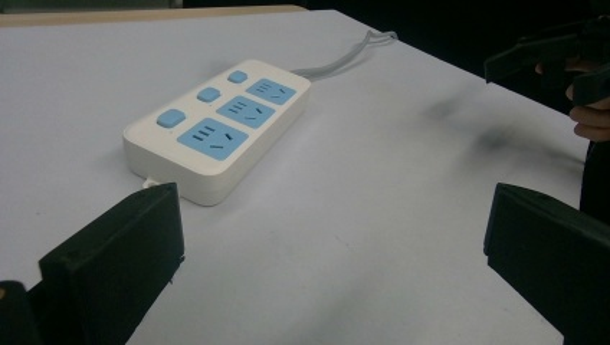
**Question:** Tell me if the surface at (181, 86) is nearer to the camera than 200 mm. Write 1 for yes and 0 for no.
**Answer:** 0

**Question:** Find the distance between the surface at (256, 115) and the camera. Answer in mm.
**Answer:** 232 mm or so.

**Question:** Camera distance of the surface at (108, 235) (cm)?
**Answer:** Approximately 6.0 cm.

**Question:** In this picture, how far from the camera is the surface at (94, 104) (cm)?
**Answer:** It's roughly 24.7 cm from the lens.

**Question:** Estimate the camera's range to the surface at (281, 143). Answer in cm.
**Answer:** Somewhere near 26.4 cm.

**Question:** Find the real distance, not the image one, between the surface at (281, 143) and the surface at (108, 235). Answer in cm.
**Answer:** Best guess: 20.8 cm.

